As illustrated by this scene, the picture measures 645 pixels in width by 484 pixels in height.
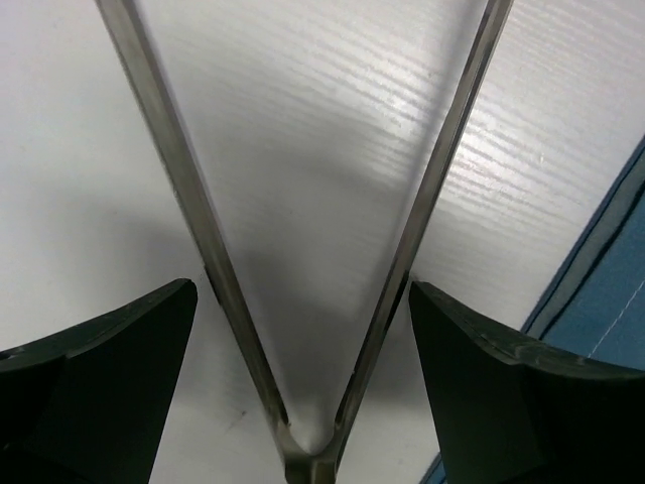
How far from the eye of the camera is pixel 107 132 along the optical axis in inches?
5.84

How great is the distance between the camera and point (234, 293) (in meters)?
0.16

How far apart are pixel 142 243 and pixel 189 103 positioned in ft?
0.19

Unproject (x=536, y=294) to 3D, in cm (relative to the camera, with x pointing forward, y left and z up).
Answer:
(15.2, -8.6, -1.9)

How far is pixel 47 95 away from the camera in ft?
0.48

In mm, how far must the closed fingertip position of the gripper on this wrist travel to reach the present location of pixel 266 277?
17

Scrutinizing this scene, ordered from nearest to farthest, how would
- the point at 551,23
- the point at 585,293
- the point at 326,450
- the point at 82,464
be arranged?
the point at 82,464 → the point at 551,23 → the point at 585,293 → the point at 326,450

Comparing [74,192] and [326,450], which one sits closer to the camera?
[74,192]

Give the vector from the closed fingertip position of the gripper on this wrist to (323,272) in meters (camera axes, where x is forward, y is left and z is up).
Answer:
(0.007, -0.009, 0.006)

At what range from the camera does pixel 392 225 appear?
14.9 cm

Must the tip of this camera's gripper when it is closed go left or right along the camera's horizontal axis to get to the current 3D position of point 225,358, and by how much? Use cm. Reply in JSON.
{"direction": "left", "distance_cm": 3.3}

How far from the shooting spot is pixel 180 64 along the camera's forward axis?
140mm

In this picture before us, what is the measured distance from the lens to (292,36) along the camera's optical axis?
0.14 m

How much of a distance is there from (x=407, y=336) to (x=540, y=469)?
0.09 metres

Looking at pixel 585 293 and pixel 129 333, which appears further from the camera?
pixel 585 293

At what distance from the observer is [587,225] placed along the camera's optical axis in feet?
0.47

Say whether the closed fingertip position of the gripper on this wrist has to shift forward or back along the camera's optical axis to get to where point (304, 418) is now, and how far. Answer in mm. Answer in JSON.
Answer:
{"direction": "forward", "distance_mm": 24}

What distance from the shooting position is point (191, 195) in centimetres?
15.2

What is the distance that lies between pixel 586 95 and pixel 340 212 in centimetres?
9.3

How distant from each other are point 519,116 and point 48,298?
0.20 metres

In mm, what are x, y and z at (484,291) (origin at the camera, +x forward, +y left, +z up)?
(153, -66, -18)

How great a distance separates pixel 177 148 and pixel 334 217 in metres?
0.06

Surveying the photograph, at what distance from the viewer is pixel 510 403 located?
0.07 m

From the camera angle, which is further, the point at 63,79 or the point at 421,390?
the point at 421,390

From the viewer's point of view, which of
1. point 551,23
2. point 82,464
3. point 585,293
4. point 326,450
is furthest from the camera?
point 326,450

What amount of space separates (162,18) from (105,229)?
82 mm

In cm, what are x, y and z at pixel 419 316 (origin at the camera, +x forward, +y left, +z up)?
(13.7, -3.6, -2.4)
